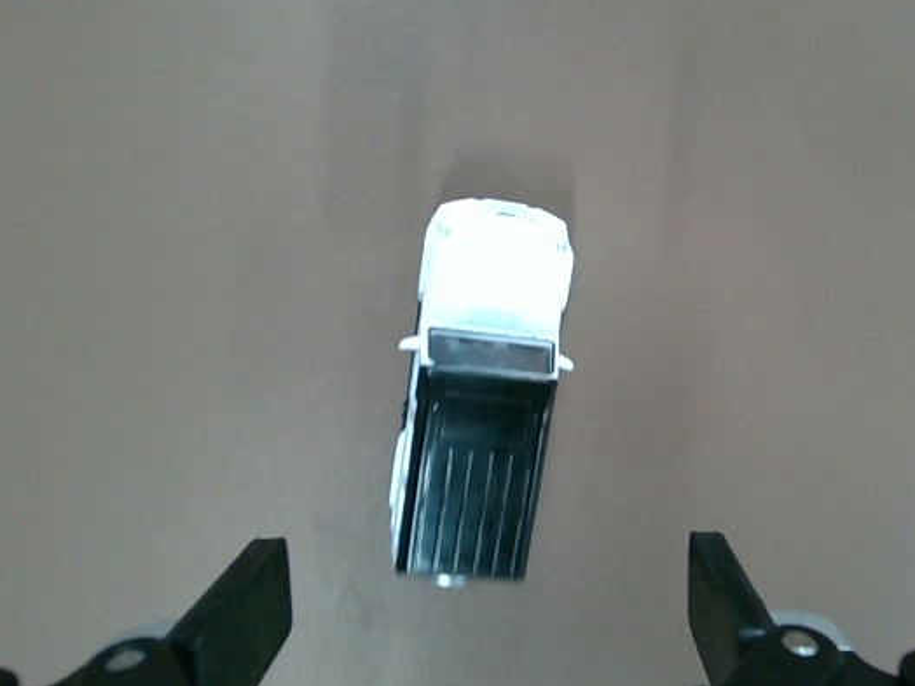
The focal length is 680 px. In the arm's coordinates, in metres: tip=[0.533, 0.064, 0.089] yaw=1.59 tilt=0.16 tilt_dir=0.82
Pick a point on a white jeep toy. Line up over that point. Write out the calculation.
White jeep toy: at (481, 395)
Spot straight below the gripper: (483, 460)
Gap right in the image ≈ 0.000 m
Gap up in the image ≈ 0.022 m
Image right, in the arm's axes = (cos(yaw), sin(yaw)) = (cos(1.59), sin(1.59)) = (-0.019, 1.000)
Image up, in the arm's axes = (-sin(yaw), cos(yaw)) = (-1.000, -0.019)
Move = gap right × image right + gap up × image up = 0.000 × (-0.019, 1.000) + 0.022 × (-1.000, -0.019) = (-0.022, 0.000) m
New position = tip + move = (0.533, 0.064) + (-0.022, 0.000) = (0.511, 0.064) m
Distance to move = √((-0.022)² + 0.000²) = 0.022 m
Lined up already (within 0.02 m)? 0.022 ≥ 0.02, so no
